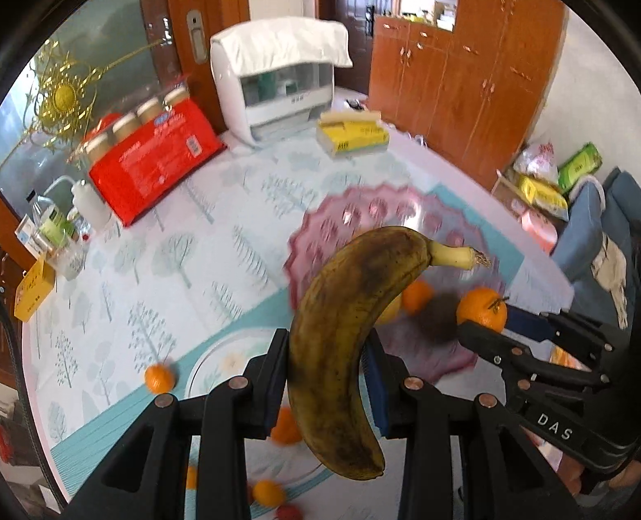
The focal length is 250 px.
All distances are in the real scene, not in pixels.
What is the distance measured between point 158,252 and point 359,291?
0.41m

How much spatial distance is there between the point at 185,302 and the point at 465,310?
1.147ft

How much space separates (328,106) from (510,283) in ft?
1.86

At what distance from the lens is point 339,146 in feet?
1.55

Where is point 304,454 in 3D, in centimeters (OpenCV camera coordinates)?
(-1.9, 22.0, 22.3)

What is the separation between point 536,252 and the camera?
37.3 cm

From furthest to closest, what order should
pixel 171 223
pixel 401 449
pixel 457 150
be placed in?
pixel 457 150 > pixel 171 223 > pixel 401 449

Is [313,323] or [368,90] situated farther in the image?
[368,90]

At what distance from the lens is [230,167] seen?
1.646 ft

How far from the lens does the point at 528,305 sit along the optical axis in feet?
1.03

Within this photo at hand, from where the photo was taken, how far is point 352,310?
101 mm

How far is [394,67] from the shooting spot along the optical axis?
1542mm

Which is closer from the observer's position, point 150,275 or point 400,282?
point 400,282

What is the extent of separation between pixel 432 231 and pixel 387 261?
0.28m

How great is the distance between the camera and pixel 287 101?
0.46 m

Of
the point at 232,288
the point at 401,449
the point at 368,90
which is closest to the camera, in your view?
the point at 401,449

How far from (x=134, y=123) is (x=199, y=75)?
0.718 feet

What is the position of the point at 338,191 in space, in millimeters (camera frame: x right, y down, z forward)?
(33, -124, 447)

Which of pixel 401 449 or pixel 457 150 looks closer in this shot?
pixel 401 449

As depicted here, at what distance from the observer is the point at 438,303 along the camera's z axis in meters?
0.25

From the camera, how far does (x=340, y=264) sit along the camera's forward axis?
11.1 centimetres

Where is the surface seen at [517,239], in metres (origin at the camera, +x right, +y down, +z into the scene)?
(0.395, -0.047, 0.390)

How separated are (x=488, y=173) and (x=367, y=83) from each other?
1.81 meters
